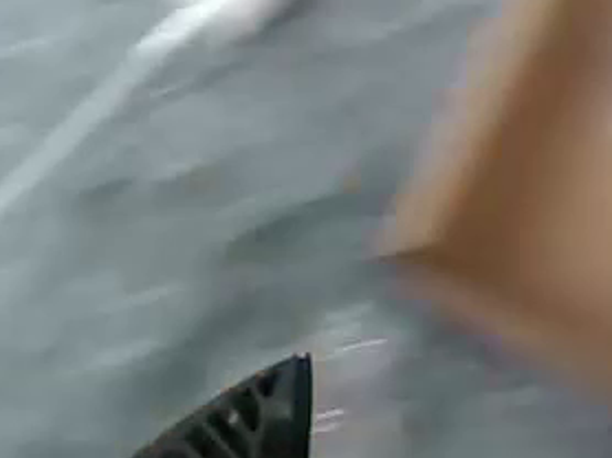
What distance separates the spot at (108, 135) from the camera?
about 0.296 m
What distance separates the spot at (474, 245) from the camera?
about 0.258 m
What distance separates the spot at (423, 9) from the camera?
about 0.283 m
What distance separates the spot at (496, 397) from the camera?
about 0.251 m
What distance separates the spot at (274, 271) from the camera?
about 0.275 m
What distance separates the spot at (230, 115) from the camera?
about 0.289 m
